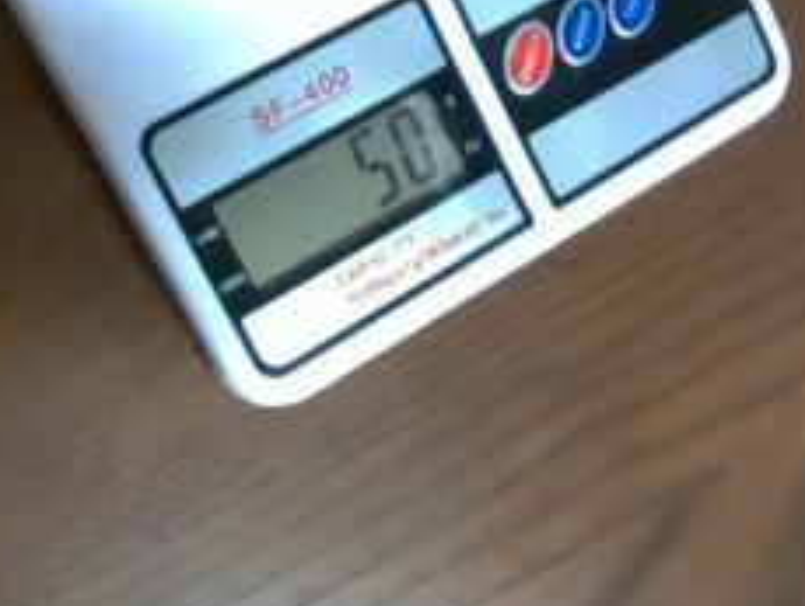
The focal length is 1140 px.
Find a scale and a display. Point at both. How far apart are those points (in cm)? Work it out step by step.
Scale: at (393, 61), depth: about 23.2 cm
Display: at (386, 166), depth: about 23.1 cm
Offset in the image plane: about 2.2 cm
Depth offset = 23.2 - 23.1 = 0.1 cm
Distance = sqrt(offset in the image plane^2 + depth offset^2) = sqrt(2.2^2 + 0.1^2) = 2.2 cm
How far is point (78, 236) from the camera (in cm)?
23.2
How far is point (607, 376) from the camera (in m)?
0.257
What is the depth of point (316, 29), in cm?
22.7
